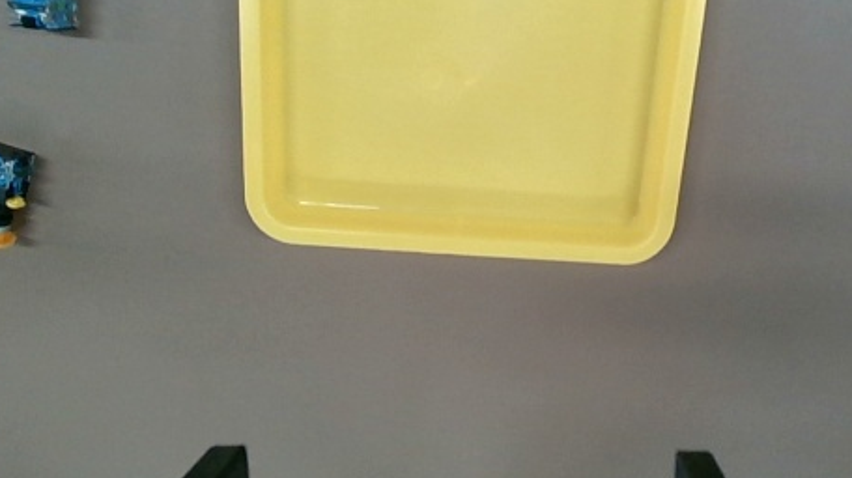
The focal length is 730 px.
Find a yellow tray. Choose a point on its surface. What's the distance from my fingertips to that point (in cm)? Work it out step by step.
Where the fingertips would meet: at (470, 467), depth ≈ 16.4 cm
Yellow tray: at (469, 62), depth ≈ 55.5 cm
Ahead = object depth - fingertip depth = 55.5 - 16.4 = 39.1 cm
Right of the fingertips ≈ -2.7 cm
Down from the fingertips ≈ -16.9 cm
Total distance = √(ahead² + right² + down²) = √(39.1² + (-2.7)² + (-16.9)²) = 42.7 cm
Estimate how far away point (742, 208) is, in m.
0.59
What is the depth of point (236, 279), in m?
0.60
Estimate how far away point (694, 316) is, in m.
0.62
